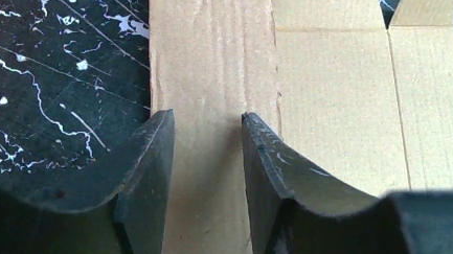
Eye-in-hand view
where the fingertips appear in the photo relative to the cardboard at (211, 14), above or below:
below
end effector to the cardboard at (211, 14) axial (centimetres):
4.0
